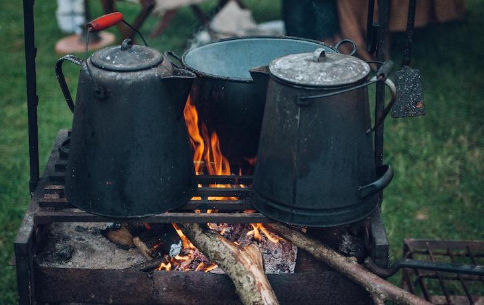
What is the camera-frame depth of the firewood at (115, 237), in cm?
227.9
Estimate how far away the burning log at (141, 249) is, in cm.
218.0
